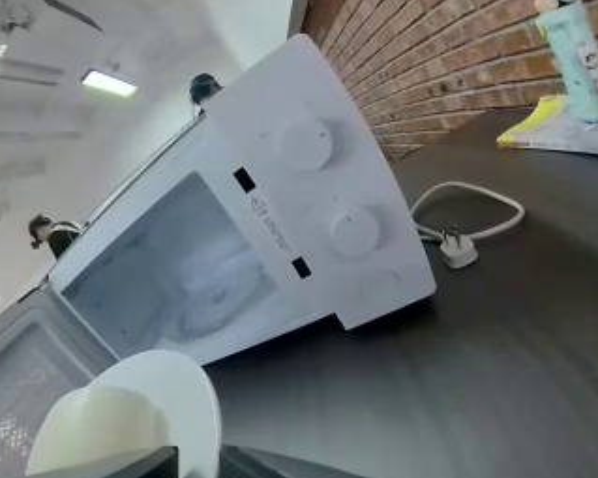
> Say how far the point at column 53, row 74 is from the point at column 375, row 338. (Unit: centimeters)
338.2
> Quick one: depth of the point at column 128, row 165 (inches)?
175.8
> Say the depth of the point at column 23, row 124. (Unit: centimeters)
266.2
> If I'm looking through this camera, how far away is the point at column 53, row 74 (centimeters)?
197.8
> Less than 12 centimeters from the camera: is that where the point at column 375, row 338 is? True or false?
false
